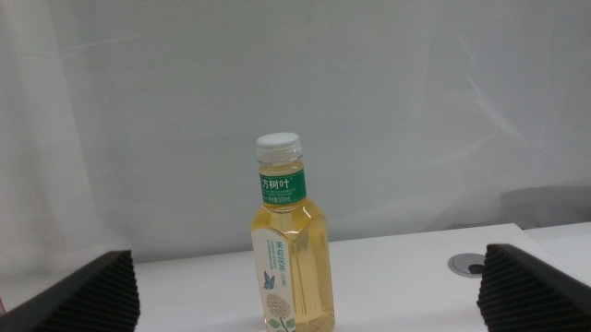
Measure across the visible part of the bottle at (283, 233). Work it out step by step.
Actual size ≈ 6.8 cm
Edges: (252, 236), (326, 230)
Size in pixels = √((326 − 252)² + (236 − 230)²) = 74 px
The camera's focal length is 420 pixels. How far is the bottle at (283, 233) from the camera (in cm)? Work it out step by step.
Depth = focal length × actual size / size in pixels = 420 × 6.8 / 74 = 38.6 cm
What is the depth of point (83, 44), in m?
0.528
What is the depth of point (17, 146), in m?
0.564
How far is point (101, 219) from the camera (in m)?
0.604
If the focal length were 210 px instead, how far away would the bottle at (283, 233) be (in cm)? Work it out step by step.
Depth = focal length × actual size / size in pixels = 210 × 6.8 / 74 = 19.3 cm
